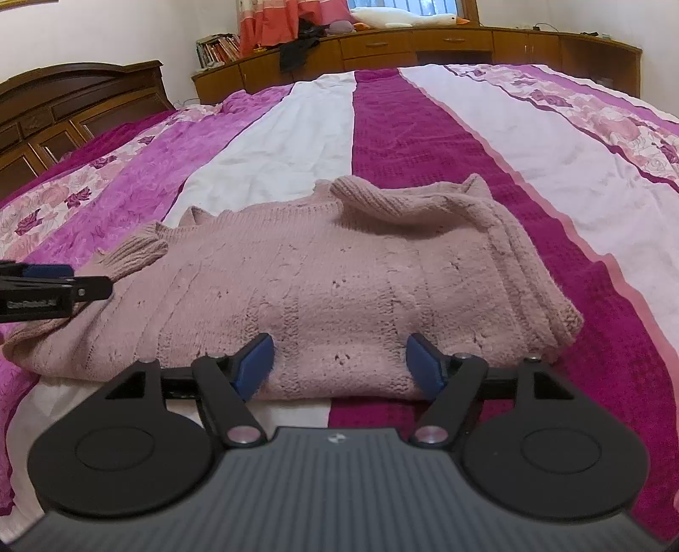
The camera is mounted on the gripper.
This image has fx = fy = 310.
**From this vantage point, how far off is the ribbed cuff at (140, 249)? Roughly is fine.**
Around 10 in.

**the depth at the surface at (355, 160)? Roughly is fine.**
Around 16 in.

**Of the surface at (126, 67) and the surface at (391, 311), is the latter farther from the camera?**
No.

